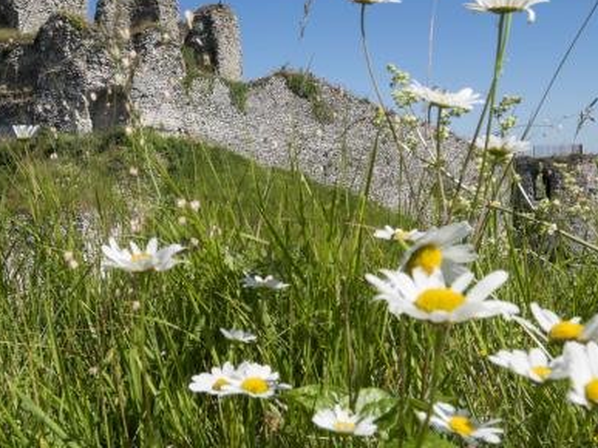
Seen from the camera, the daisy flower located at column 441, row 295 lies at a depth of 32.6 centimeters.
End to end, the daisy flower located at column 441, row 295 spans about 5.0 centimeters.
